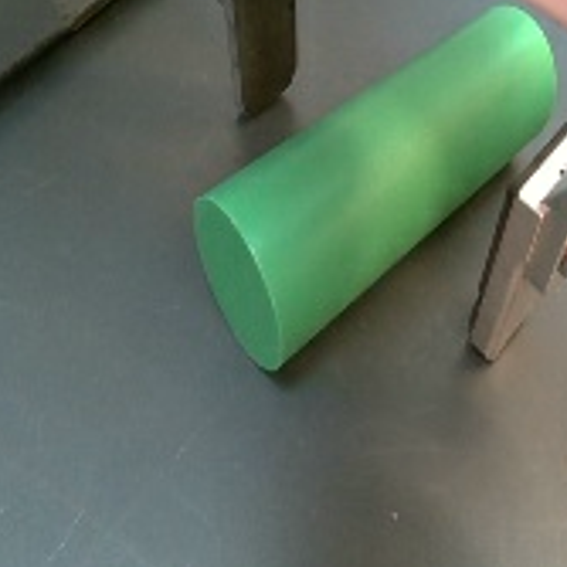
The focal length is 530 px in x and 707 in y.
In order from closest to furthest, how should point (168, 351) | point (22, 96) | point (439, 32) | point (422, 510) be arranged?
point (422, 510) → point (168, 351) → point (22, 96) → point (439, 32)

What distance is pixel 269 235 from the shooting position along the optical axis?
10.5cm

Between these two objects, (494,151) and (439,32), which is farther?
(439,32)

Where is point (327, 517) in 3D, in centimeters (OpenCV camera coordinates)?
(0.9, 3.6, 10.7)

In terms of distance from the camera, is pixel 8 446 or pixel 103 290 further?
pixel 103 290

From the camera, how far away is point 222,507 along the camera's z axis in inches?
4.28

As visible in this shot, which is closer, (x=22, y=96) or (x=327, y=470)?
(x=327, y=470)

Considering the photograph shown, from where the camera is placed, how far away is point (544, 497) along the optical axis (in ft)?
0.354

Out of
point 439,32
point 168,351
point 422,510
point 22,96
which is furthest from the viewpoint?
point 439,32

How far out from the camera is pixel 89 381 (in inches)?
4.88

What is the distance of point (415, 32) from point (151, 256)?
0.120 meters

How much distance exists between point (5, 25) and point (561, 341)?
174 millimetres

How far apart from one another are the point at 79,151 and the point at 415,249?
0.329ft

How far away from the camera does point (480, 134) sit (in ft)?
0.420

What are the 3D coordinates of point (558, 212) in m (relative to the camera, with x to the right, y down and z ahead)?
(0.049, -0.010, 0.090)

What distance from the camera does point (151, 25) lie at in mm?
196

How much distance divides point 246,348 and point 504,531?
6.4 cm

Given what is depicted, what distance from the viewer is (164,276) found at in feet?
0.455

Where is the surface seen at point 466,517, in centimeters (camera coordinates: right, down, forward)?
(3.8, 3.7, 10.6)

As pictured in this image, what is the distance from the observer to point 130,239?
14.5 centimetres

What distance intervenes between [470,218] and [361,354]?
49 mm

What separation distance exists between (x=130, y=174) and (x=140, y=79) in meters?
0.035

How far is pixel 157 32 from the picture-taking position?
7.66 inches
